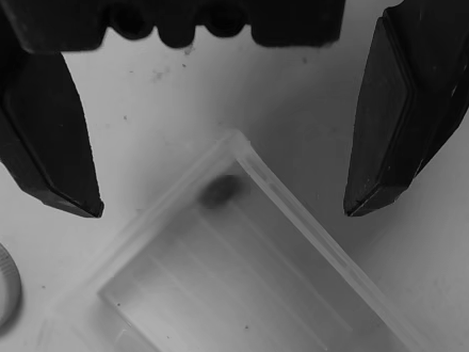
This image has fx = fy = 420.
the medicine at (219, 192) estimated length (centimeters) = 1.9
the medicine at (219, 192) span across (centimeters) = 1.0
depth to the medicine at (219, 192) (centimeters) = 16.6
